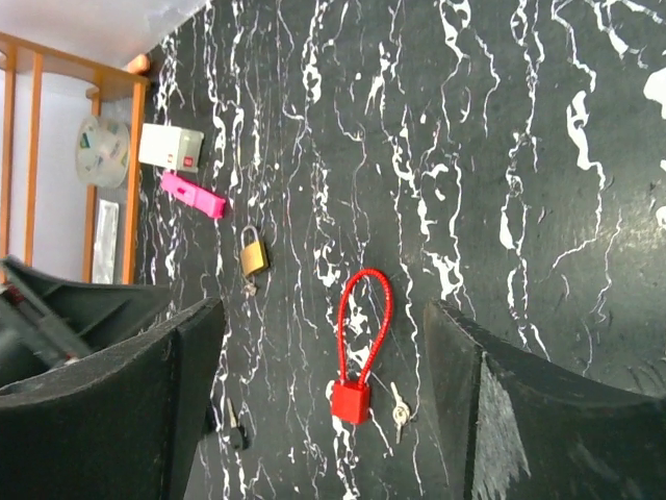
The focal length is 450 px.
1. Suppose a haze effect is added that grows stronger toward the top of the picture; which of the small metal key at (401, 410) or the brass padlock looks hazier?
The brass padlock.
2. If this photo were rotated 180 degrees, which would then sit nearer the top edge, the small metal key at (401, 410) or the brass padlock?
The small metal key.
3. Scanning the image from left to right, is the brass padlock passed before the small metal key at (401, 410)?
Yes.
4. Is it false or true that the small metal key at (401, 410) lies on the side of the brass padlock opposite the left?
True.
